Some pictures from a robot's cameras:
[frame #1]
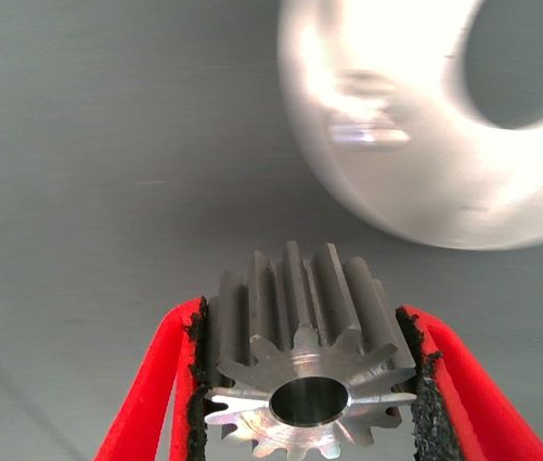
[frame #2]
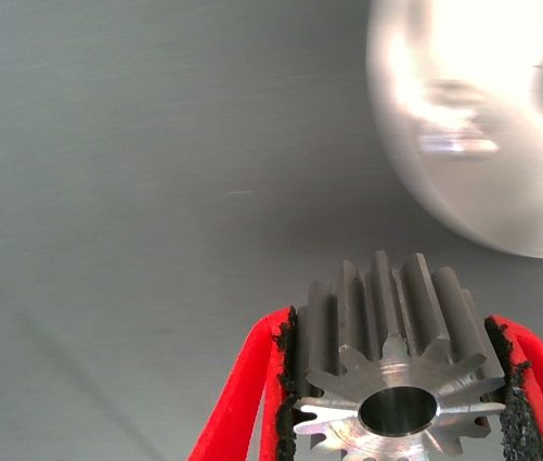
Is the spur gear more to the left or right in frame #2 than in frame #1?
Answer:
right
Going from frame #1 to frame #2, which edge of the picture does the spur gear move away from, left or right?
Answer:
left
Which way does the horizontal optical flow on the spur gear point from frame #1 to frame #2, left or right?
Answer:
right
